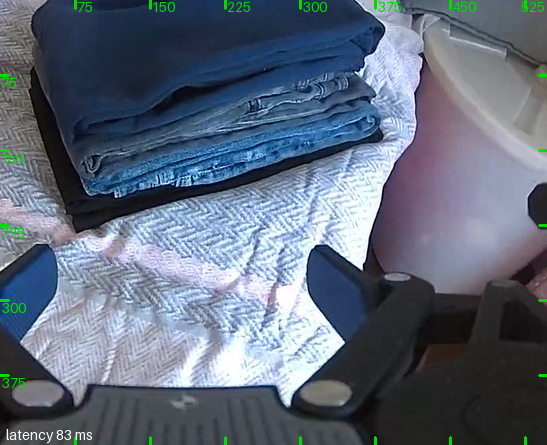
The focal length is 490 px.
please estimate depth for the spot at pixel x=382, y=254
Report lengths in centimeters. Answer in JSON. {"estimate_cm": 100.4}
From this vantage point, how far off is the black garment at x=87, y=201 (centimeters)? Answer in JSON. {"estimate_cm": 40.9}
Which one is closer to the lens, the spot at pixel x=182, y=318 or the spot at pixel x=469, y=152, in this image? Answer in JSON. {"estimate": "spot at pixel x=182, y=318"}
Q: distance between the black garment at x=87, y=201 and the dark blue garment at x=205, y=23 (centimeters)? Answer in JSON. {"estimate_cm": 18.8}
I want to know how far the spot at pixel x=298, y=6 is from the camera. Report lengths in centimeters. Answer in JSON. {"estimate_cm": 42.4}
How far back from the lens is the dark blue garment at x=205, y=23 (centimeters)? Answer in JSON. {"estimate_cm": 40.2}
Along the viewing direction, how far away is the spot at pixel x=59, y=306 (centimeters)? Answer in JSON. {"estimate_cm": 36.1}
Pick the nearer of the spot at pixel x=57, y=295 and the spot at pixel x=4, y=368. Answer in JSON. {"estimate": "spot at pixel x=4, y=368"}
